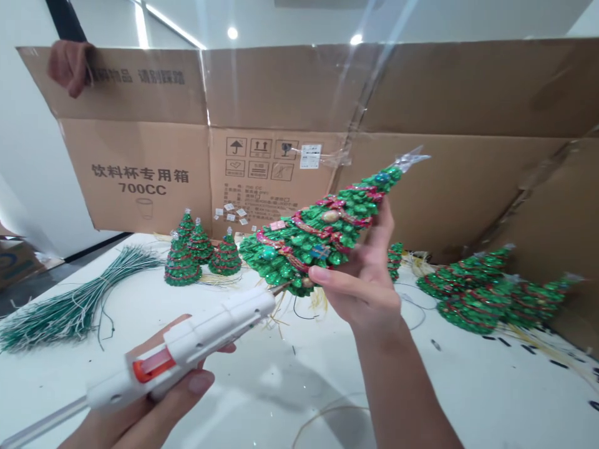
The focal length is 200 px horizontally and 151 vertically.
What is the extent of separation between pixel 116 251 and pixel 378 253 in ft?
2.387

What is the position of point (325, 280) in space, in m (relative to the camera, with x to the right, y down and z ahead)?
(0.019, 0.060, 0.167)

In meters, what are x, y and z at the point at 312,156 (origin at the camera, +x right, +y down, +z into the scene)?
(0.031, -0.248, 0.557)

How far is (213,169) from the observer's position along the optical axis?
0.571 metres

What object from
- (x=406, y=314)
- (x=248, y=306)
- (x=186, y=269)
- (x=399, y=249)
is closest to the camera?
(x=248, y=306)

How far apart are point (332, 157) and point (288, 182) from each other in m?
0.143

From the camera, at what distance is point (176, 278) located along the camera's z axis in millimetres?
446

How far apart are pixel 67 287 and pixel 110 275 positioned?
9.9 centimetres

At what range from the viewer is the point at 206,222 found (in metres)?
0.666

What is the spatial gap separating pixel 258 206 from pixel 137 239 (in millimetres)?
459

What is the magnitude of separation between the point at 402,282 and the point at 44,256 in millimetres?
2322

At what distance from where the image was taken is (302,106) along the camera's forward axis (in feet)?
1.576

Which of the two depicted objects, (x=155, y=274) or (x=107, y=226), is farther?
(x=107, y=226)

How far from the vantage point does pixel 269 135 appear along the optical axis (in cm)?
52.4

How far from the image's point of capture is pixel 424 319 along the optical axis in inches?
21.71

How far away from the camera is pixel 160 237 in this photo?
645 millimetres

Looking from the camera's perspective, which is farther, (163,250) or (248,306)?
(163,250)

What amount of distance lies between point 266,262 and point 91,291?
1.639 feet

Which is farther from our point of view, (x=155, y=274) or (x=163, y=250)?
(x=163, y=250)

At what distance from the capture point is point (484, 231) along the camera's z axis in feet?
2.432

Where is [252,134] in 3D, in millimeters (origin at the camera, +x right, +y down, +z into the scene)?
(-128, -330, 519)

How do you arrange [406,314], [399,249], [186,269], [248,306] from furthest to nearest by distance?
[399,249], [406,314], [186,269], [248,306]

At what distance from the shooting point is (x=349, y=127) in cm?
52.3
